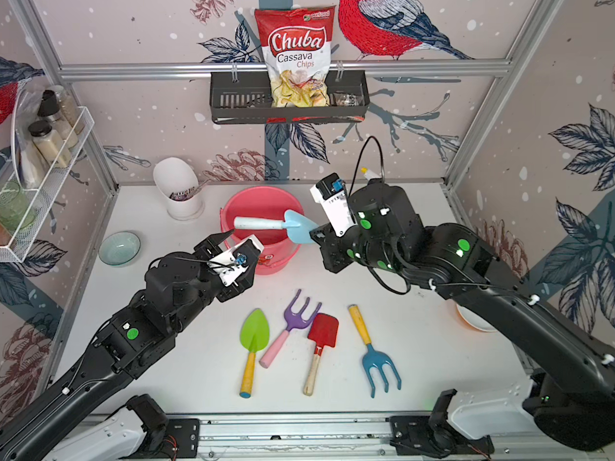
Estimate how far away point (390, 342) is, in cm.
89.9
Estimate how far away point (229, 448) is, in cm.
73.7
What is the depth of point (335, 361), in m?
0.848
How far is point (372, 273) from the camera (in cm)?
56.4
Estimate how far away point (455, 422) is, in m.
0.622
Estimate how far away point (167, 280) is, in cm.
47.1
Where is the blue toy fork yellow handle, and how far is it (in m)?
(371, 357), 0.852 m
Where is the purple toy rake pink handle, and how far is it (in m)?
(292, 322), 0.913 m
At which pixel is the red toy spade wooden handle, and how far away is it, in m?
(323, 331), 0.873 m
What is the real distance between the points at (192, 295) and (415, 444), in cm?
60.3
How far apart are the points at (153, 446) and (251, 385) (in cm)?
23.4
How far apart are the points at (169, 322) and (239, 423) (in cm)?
42.5
